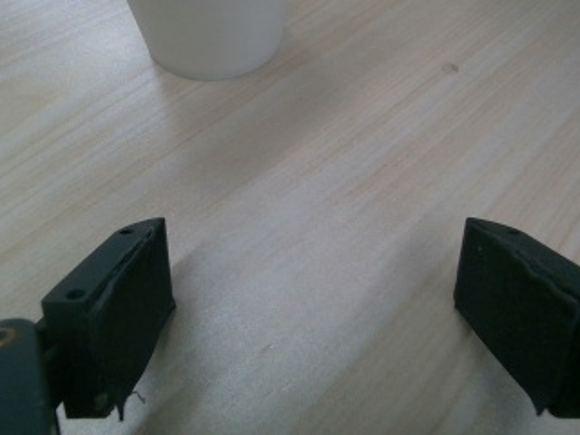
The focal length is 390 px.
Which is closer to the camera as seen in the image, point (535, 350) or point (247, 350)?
point (535, 350)

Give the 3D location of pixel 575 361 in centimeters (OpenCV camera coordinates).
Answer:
(4.6, 2.3, 6.4)

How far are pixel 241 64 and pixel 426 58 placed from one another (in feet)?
0.237

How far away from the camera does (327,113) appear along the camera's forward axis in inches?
5.54

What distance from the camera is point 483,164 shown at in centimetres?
13.2

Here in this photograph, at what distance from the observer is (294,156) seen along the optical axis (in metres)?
0.131

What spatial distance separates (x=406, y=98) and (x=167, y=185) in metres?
0.091

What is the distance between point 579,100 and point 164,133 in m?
0.150

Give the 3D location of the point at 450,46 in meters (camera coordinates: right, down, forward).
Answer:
(0.064, -0.069, 0.159)

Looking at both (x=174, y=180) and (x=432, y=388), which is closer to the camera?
(x=432, y=388)

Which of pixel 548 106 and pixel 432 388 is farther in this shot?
pixel 548 106

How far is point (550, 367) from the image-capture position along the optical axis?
68mm

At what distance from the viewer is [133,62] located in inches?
5.95

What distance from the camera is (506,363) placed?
0.256ft

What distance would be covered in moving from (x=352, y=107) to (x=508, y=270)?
0.084m

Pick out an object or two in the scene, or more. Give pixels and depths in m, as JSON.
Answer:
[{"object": "white paper cup", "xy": [209, 35], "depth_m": 0.127}]

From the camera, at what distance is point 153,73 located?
14.9 centimetres

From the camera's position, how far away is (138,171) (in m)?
0.127
